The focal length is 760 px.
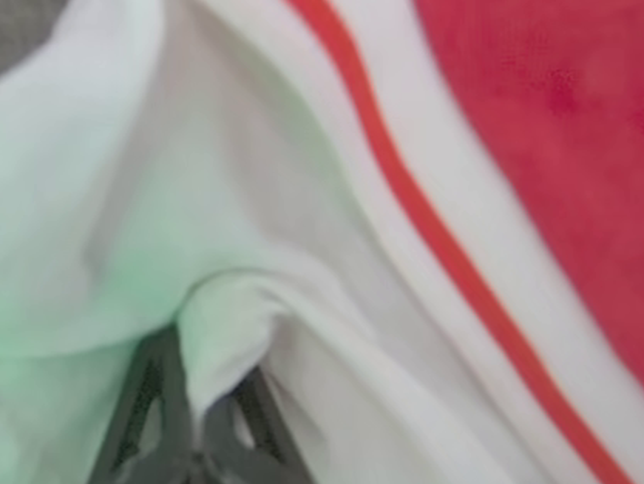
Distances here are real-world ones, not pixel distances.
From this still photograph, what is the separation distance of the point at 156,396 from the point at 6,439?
17 millimetres

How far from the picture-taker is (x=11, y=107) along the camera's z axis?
67 millimetres

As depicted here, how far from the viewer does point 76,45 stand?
0.069 m

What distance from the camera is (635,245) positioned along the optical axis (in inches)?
4.14

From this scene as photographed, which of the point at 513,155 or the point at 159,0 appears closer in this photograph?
the point at 159,0

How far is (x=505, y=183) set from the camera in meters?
0.095

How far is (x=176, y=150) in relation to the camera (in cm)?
7.6

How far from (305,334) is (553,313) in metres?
0.033

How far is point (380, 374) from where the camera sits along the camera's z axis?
0.294 ft

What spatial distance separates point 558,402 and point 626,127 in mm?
36

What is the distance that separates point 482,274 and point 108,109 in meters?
0.050

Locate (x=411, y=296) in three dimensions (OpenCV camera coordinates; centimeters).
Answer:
(1.0, 0.6, 9.4)

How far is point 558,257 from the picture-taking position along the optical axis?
0.100m

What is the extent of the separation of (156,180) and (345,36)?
2.5 cm

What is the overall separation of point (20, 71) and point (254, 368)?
4.1 centimetres

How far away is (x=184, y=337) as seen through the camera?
0.275 feet

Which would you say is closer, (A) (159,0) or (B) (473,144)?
(A) (159,0)

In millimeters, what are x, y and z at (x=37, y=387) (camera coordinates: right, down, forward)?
(-31, 16, 80)

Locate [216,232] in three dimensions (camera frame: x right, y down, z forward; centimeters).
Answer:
(-1.1, -0.1, 8.2)

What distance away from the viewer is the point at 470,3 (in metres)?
0.087
